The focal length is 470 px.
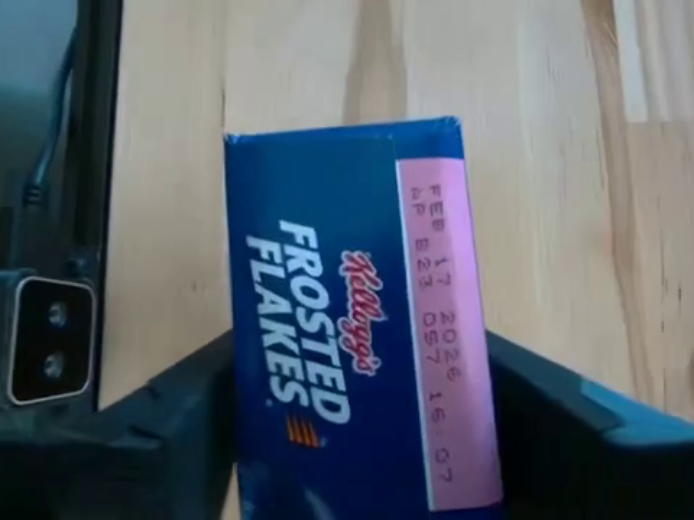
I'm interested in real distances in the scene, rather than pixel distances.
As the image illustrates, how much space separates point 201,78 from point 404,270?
7.00 inches

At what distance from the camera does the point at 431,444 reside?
0.225ft

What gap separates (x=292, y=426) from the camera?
0.071 m

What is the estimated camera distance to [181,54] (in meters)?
0.210

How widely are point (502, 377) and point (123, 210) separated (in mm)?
176

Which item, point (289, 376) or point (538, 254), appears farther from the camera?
point (538, 254)

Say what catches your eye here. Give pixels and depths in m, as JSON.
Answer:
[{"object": "upright blue cereal box", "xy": [346, 305], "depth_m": 0.071}]

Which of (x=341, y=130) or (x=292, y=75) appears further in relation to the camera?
(x=292, y=75)

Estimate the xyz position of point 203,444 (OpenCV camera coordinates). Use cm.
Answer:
(-2.2, 2.8, 7.0)

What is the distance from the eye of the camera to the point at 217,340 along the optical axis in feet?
0.300

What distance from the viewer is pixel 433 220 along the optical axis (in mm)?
72

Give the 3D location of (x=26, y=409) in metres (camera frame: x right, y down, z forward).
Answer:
(-0.106, 0.049, 0.146)

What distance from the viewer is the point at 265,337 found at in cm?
7.3

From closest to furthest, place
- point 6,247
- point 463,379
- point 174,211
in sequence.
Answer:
1. point 463,379
2. point 6,247
3. point 174,211

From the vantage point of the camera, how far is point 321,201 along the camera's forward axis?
73 mm

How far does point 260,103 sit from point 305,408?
16.8 cm

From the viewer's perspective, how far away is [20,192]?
161 mm

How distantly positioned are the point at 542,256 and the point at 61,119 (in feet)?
0.704
